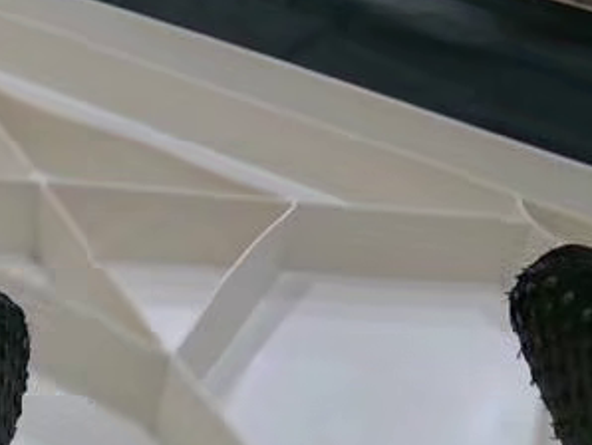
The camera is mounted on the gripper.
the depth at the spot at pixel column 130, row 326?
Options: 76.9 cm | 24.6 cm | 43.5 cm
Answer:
24.6 cm
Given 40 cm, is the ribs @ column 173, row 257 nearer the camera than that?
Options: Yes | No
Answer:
Yes
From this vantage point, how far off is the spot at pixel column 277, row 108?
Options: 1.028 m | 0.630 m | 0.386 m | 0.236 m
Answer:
0.386 m
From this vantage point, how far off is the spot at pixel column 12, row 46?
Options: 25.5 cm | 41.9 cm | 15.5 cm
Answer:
41.9 cm
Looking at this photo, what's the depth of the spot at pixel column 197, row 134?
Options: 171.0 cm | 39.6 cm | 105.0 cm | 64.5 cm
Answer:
39.6 cm
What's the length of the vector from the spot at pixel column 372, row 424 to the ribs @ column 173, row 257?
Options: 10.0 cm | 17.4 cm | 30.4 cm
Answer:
10.0 cm
